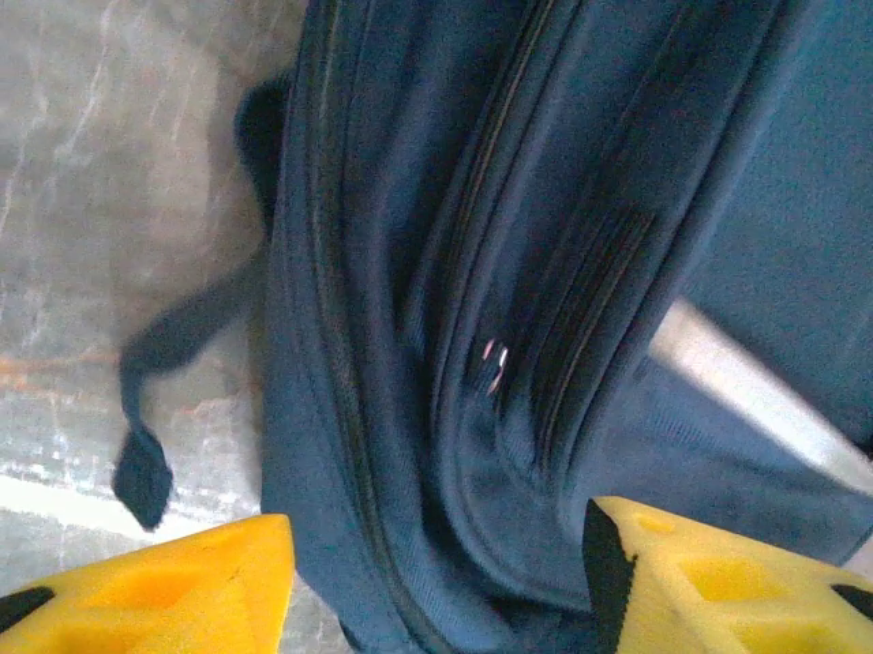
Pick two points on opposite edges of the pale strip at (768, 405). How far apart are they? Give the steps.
True size ≈ 1.6 cm
Edges: (754, 424), (785, 382)
Size in the image = √((785 - 754)² + (424 - 382)²) = 52 px
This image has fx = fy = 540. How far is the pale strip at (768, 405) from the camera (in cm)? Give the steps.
Depth = focal length · true size / size in the image = 540 · 1.6 / 52 = 16.6 cm
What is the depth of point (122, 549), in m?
0.156
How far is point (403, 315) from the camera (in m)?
0.130
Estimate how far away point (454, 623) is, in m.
0.152
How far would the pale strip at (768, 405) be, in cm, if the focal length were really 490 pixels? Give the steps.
Depth = focal length · true size / size in the image = 490 · 1.6 / 52 = 15.1 cm
